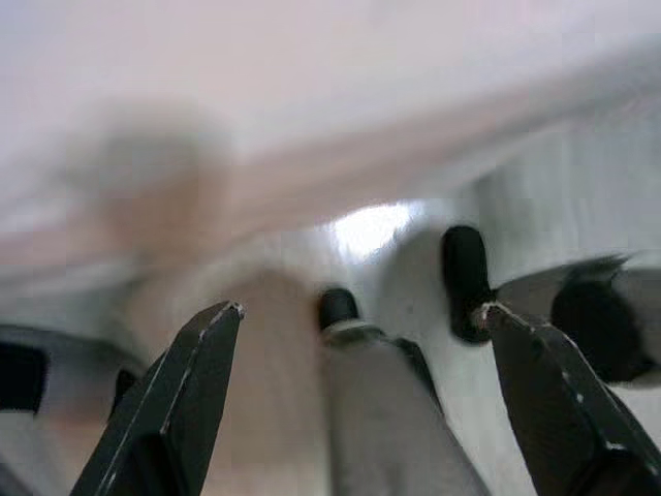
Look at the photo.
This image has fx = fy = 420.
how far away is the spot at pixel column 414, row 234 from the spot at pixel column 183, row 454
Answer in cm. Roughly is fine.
Approximately 59 centimeters.

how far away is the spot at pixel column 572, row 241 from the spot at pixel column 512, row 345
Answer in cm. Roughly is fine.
Approximately 63 centimeters.

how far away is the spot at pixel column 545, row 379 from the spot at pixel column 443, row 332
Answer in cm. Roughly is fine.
Approximately 59 centimeters.

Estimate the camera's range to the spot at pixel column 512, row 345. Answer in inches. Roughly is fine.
I'd estimate 4 inches.

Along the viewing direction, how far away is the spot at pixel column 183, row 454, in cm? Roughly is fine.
It's about 7 centimeters away.

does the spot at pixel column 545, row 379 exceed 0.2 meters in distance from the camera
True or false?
False.

